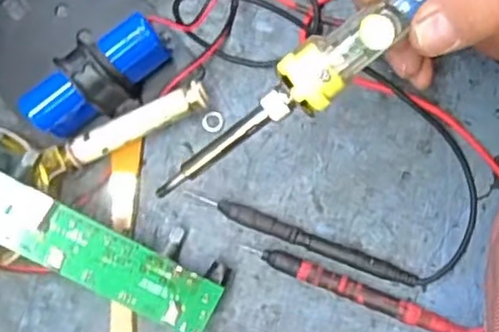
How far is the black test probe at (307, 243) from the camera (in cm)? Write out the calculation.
Edge pixels: (216, 205), (420, 285)
Real span ≈ 10.6 cm
Span in pixels = √((420 − 216)² + (285 − 205)²) = 219 px
Focal length ≈ 670 px
Distance from the camera = focal length × real span / span in pixels = 670 × 10.6 / 219 = 32.4 cm
